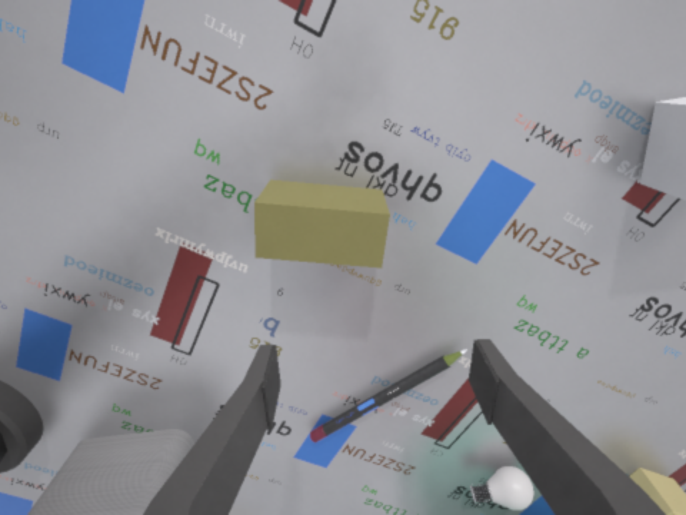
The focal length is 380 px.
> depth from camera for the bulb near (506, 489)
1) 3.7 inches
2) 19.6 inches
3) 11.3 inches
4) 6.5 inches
3
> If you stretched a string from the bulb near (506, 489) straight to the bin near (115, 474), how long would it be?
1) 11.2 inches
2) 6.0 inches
1
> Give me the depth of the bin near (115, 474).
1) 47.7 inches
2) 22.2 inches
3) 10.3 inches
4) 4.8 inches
3
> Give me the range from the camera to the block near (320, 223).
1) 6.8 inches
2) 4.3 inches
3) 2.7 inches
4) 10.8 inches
1
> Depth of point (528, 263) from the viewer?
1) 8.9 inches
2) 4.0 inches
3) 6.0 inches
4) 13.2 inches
1
